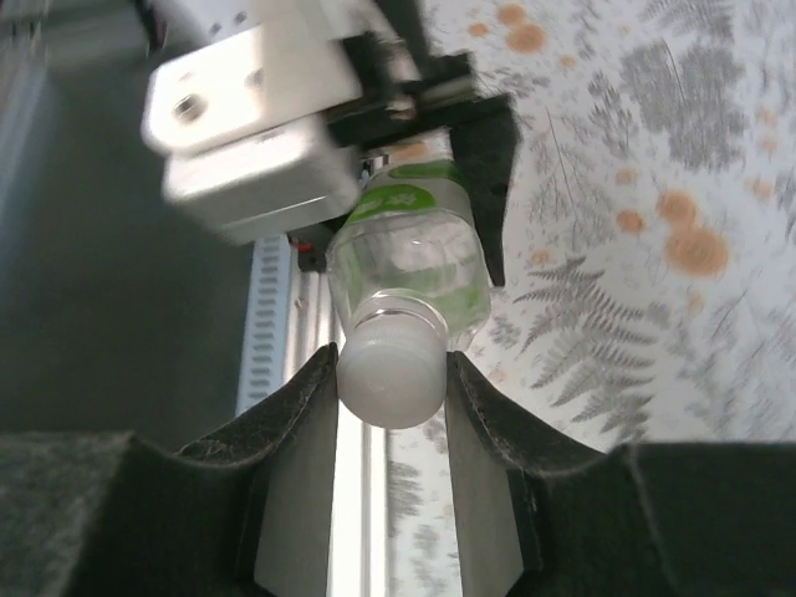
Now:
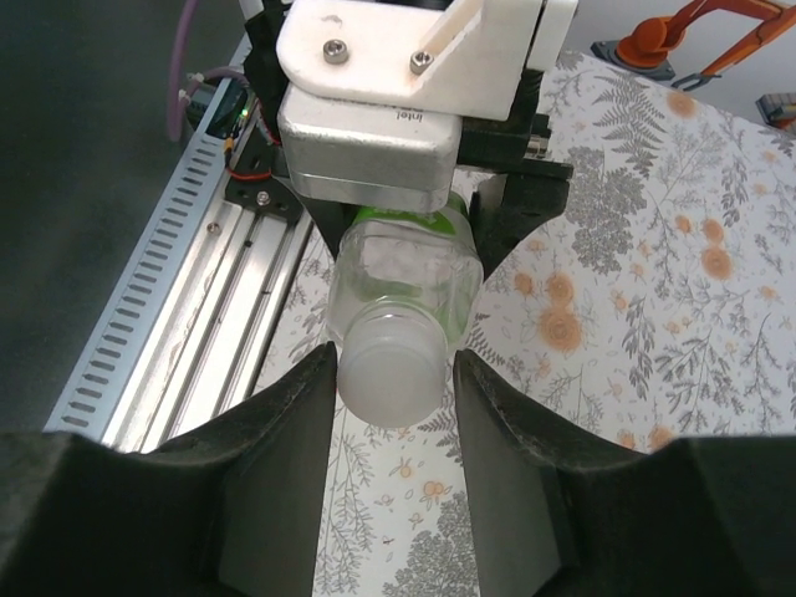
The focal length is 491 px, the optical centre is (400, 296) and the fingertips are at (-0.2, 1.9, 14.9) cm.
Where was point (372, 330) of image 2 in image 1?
[361, 334]
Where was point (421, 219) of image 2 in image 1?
[398, 204]
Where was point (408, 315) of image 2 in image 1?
[403, 305]
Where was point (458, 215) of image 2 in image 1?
[445, 182]
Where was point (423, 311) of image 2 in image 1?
[414, 298]
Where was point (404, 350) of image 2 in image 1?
[392, 350]
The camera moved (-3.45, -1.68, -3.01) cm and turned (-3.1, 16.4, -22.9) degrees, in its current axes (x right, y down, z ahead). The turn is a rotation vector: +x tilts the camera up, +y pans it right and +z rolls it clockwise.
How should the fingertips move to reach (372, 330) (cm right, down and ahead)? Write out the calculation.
Match in image 1: (361, 334)
Lens distortion: small
Without the rotation = (361, 334) rotated by (3.1, -16.4, 22.9) degrees = (209, 261)
Parallax in x = 209 - 372 = -163 px
Pixels from centre = 209 - 400 = -191 px
Depth = (focal length * move right - pixels from centre * move ahead) / parallax = (491 * (-3.45) - (-191) * (-3.01)) / (-163) = (-1693.95 - 574.91) / (-163) = -2268.86 / (-163) = 13.9 cm
Right of the camera = (x - centre x) * depth / focal length = (372 - 400) * 13.9 / 491 = -0.8 cm
Down from the camera = (y - centre y) * depth / focal length = (330 - 296) * 13.9 / 491 = 1.0 cm
From the fingertips = (right, down, depth) - fingertips = (-0.8, 1.0, 13.9) - (-0.2, 1.9, 14.9) = (-0.6, -0.9, -1.0) cm
Is that point where the fingertips would close? maybe
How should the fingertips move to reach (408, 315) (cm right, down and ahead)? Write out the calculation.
Match in image 1: (403, 305)
Lens distortion: small
Without the rotation = (403, 305) rotated by (3.1, -16.4, 22.9) degrees = (264, 251)
Parallax in x = 264 - 408 = -144 px
Pixels from centre = 264 - 400 = -136 px
Depth = (focal length * move right - pixels from centre * move ahead) / parallax = (491 * (-3.45) - (-136) * (-3.01)) / (-144) = (-1693.95 - 409.36) / (-144) = -2103.31 / (-144) = 14.6 cm
Right of the camera = (x - centre x) * depth / focal length = (408 - 400) * 14.6 / 491 = 0.2 cm
Down from the camera = (y - centre y) * depth / focal length = (315 - 296) * 14.6 / 491 = 0.6 cm
From the fingertips = (right, down, depth) - fingertips = (0.2, 0.6, 14.6) - (-0.2, 1.9, 14.9) = (0.4, -1.3, -0.3) cm
Is that point where the fingertips would close? maybe
